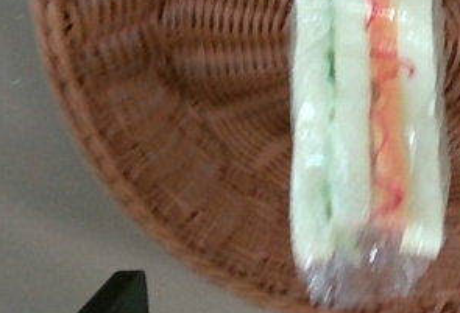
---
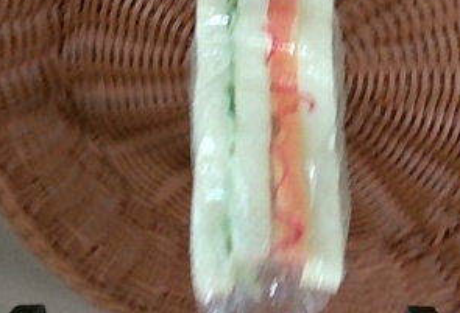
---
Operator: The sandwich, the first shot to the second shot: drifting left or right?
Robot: left
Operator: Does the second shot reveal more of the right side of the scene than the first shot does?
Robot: yes
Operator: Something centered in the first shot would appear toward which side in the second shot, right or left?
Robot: left
